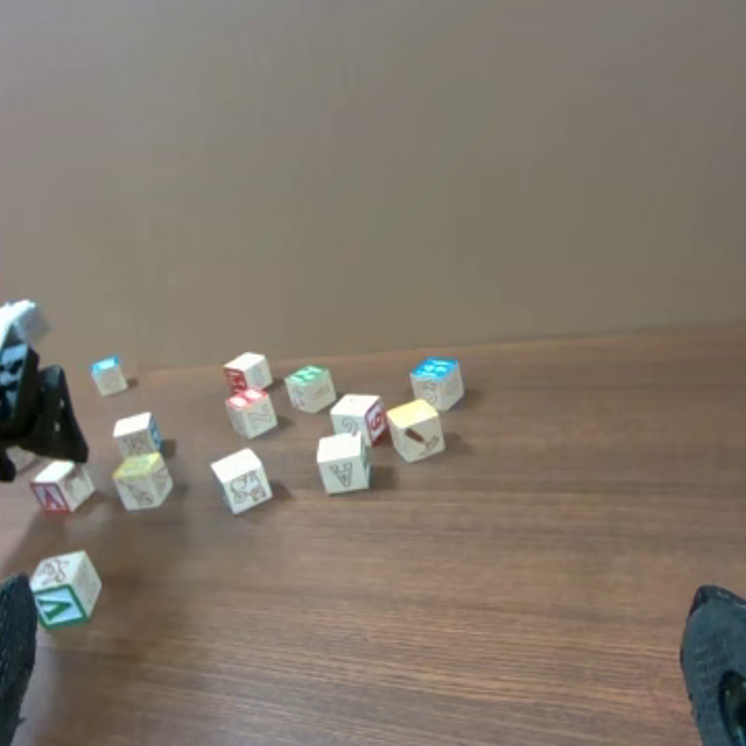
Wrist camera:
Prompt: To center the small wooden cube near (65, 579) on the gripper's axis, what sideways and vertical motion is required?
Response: 17.2 centimetres left, 19.9 centimetres down

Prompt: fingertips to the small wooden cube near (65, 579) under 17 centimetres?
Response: no

